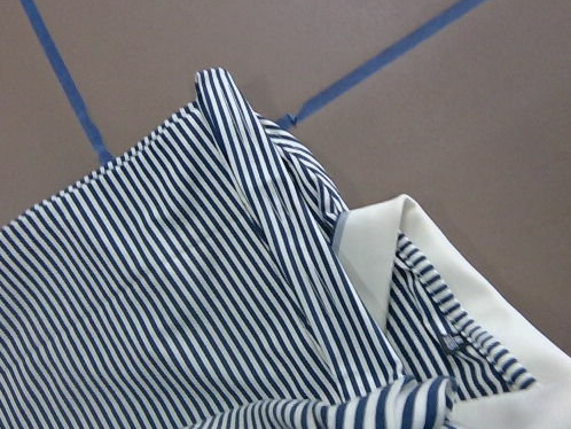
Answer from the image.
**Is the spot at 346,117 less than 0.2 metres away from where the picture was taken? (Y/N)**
N

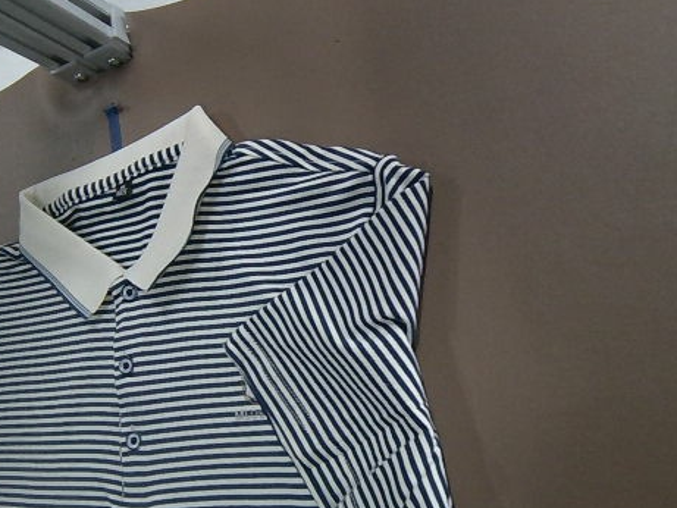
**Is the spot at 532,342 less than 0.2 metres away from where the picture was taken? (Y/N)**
N

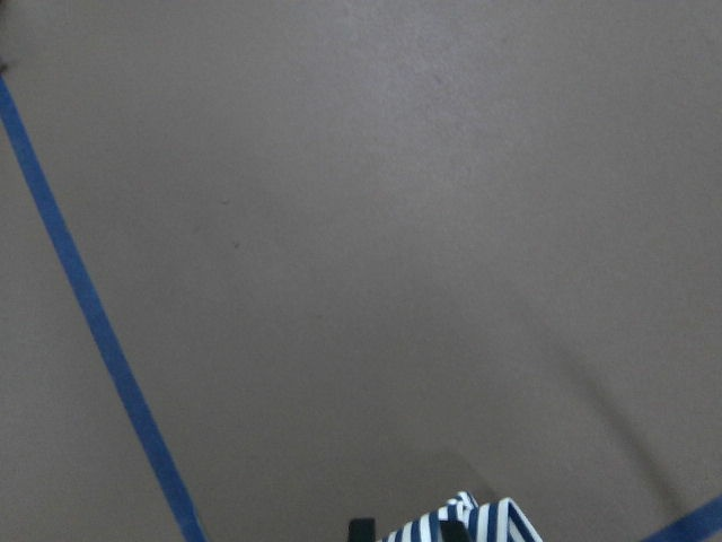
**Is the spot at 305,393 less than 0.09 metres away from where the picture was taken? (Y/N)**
N

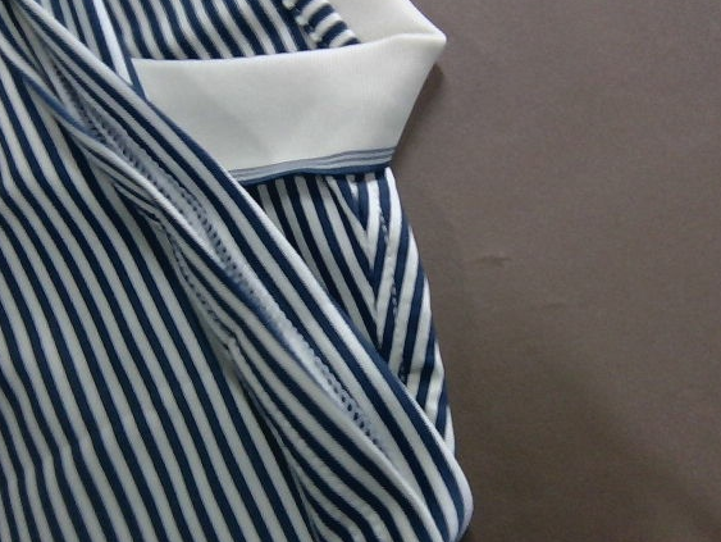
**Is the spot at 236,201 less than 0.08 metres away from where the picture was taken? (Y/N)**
N

